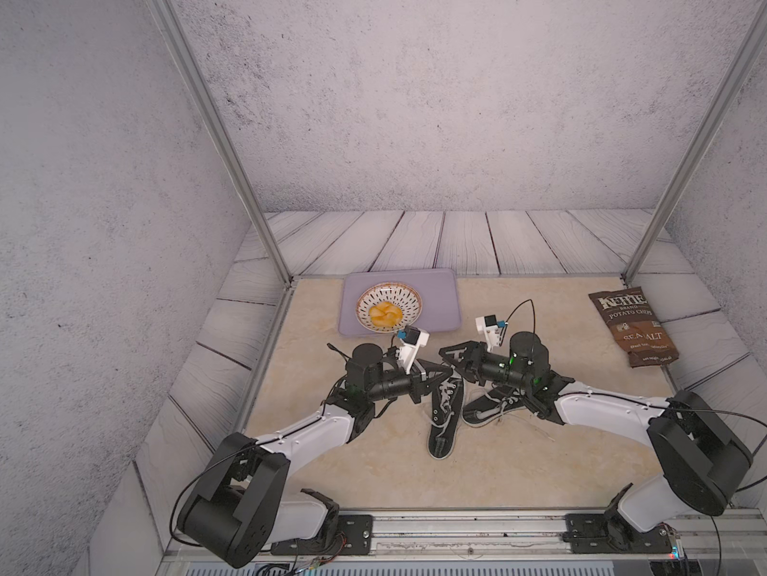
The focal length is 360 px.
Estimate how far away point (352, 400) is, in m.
0.682
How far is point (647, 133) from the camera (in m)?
0.906
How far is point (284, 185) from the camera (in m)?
1.015
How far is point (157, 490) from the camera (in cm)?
70.6
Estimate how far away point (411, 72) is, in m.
0.809
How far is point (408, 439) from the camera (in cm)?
88.0
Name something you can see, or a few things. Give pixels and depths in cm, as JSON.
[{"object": "brown potato chips bag", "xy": [646, 344], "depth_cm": 102.1}, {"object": "yellow bread roll", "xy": [383, 314], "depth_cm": 108.2}, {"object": "lavender tray", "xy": [408, 299], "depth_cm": 115.2}, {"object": "patterned ceramic bowl", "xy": [383, 306], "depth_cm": 109.7}]
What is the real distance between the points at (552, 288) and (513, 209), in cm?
31.3
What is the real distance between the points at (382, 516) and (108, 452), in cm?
50.7
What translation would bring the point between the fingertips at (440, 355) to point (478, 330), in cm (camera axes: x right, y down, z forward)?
8.1, -5.6, -0.3
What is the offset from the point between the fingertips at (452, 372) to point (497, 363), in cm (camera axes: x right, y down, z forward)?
8.8, -2.8, -5.6
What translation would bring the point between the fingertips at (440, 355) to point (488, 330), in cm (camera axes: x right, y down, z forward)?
10.4, -5.6, -0.8
